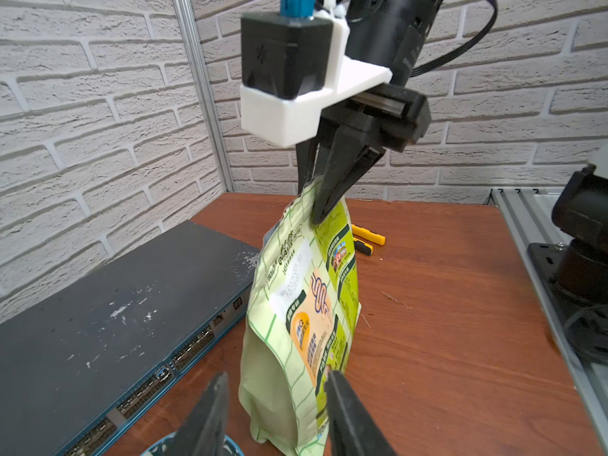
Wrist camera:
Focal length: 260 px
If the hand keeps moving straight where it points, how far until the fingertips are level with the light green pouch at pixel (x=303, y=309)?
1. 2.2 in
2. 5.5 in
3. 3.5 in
3
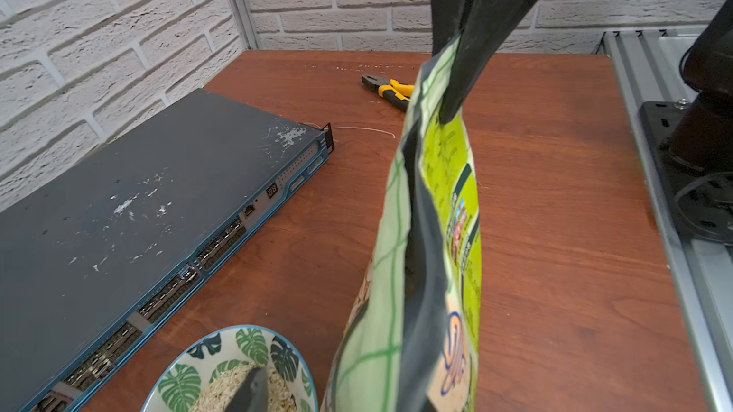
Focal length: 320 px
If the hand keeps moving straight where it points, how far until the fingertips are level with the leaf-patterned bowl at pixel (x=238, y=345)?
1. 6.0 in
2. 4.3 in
2
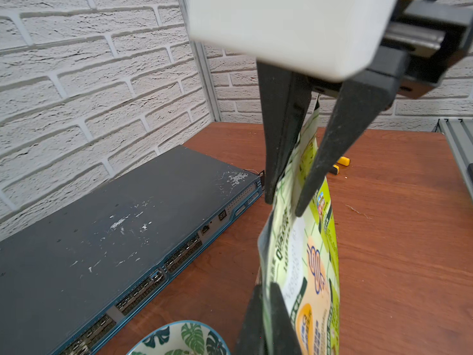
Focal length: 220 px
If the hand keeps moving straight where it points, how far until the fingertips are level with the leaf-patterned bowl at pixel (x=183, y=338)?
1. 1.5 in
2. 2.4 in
2
